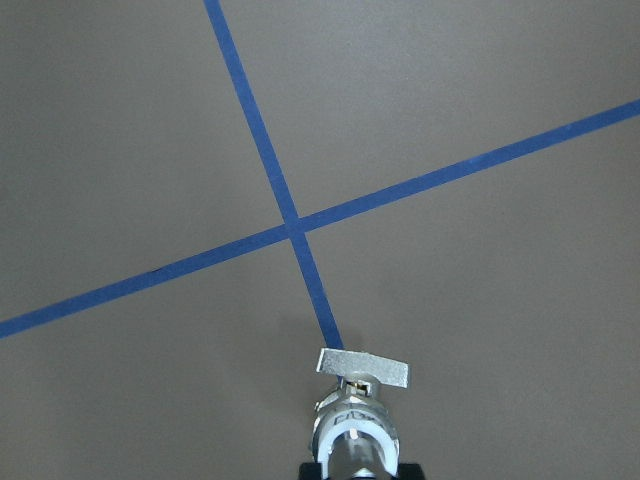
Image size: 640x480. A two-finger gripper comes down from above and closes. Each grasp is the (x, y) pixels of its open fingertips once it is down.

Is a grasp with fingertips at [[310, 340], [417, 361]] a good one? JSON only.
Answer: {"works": true}

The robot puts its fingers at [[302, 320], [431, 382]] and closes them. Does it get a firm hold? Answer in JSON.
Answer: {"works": true}

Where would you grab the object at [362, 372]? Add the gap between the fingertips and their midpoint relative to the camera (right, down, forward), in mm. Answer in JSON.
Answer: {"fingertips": [[359, 397], [362, 326]], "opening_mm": 40, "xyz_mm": [23, 71, 264]}

